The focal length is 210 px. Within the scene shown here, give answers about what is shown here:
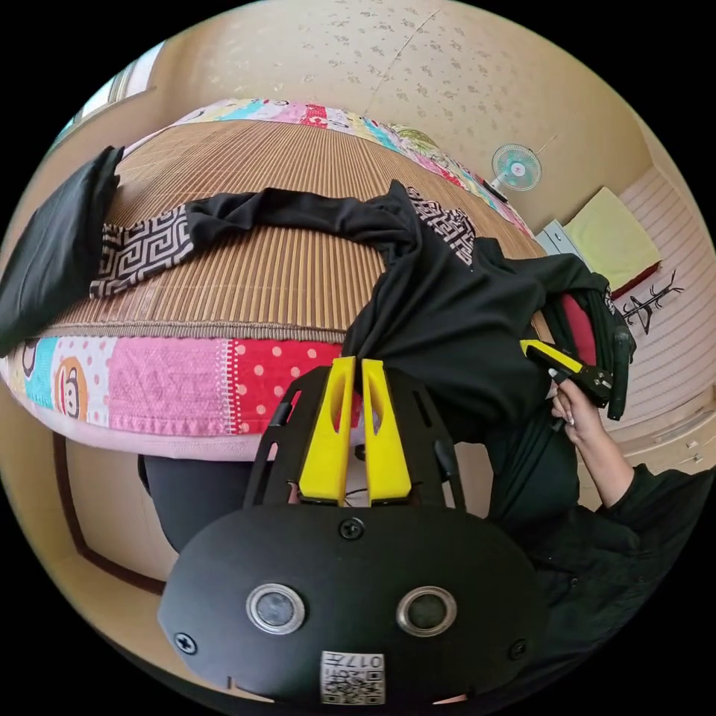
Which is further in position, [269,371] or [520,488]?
[520,488]

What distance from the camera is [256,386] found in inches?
8.18

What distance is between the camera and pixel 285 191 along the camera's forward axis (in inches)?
10.17

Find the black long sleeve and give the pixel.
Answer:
[440,298]

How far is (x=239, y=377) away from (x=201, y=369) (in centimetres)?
4.4

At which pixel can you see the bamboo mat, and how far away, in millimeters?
(283,283), 246 millimeters

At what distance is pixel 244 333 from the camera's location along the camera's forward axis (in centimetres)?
20.9

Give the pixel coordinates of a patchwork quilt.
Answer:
[171, 384]

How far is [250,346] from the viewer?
210mm

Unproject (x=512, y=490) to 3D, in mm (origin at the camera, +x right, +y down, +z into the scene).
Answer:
(430, 351, 449)

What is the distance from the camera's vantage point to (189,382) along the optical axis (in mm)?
178

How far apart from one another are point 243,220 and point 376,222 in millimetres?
209

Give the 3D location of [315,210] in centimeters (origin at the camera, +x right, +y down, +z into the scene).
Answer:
(-7.9, -26.2, 29.2)

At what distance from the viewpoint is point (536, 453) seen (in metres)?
0.452

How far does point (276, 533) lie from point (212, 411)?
19.9 centimetres

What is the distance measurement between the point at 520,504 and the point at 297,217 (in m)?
0.835

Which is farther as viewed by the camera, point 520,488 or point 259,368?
point 520,488

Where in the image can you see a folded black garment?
[56, 239]

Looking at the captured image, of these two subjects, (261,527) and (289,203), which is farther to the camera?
(289,203)

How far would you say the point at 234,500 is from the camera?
0.172 m

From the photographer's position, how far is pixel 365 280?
297 millimetres
